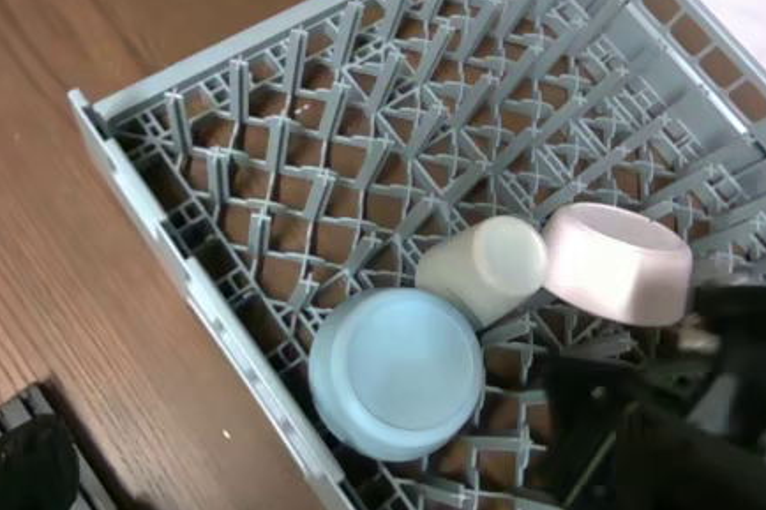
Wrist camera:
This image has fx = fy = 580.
How much lateral travel brings the tool tip in line with the bowl at (x=622, y=262)? Right 19.2 centimetres.
Depth to the bowl at (x=622, y=262), please. 38.6 centimetres.
